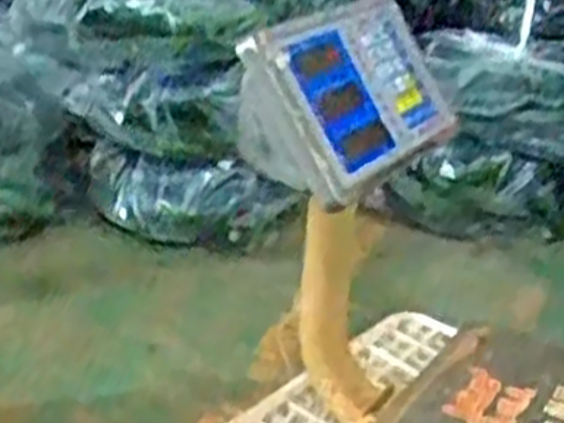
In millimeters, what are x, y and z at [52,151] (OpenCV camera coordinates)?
(-386, -100, 1858)

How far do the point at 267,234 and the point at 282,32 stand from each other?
34.46 inches

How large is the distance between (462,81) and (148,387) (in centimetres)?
77.9

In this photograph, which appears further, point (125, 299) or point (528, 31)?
point (528, 31)

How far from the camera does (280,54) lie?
0.819 meters

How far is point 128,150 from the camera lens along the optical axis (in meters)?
1.752

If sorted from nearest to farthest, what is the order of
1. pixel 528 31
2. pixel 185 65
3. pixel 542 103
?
pixel 185 65 → pixel 542 103 → pixel 528 31

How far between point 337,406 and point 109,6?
846 mm

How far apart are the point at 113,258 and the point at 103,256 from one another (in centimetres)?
1.6

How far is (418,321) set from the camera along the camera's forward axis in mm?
1258

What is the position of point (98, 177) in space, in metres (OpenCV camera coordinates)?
(-0.302, -0.055, 1.816)

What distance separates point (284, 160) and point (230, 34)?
80.7cm

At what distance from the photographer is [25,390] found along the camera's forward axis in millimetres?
1404

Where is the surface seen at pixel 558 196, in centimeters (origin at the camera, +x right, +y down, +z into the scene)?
(50.2, -2.8, 188.8)

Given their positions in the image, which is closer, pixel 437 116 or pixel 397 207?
pixel 437 116

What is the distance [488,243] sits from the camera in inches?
77.16

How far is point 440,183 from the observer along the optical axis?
1.897 m

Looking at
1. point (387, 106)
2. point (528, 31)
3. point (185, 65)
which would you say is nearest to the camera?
point (387, 106)

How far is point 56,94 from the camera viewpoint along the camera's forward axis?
2.096 m

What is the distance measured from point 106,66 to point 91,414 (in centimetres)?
59.2

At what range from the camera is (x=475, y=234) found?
1.970 m

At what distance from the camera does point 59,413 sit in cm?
135.5

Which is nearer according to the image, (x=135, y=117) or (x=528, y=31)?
(x=135, y=117)
